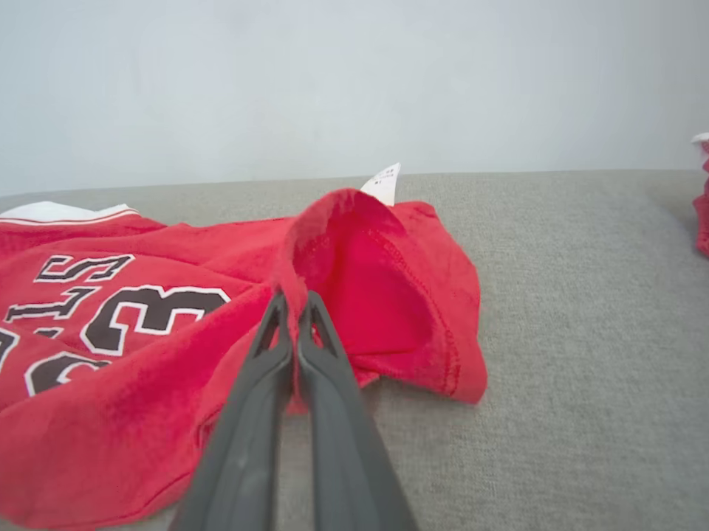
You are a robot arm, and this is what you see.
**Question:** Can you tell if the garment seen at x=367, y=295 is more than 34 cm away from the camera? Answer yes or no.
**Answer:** No

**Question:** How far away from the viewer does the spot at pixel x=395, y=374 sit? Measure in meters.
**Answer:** I'd say 0.16 m.

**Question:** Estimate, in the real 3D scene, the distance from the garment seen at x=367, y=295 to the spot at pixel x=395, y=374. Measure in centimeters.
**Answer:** The distance is about 4 cm.

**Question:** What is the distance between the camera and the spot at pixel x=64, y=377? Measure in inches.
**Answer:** Depth: 6 in.

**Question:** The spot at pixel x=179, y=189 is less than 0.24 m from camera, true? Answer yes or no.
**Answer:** No

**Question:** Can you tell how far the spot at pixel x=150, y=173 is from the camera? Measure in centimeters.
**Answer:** The depth is 62 cm.

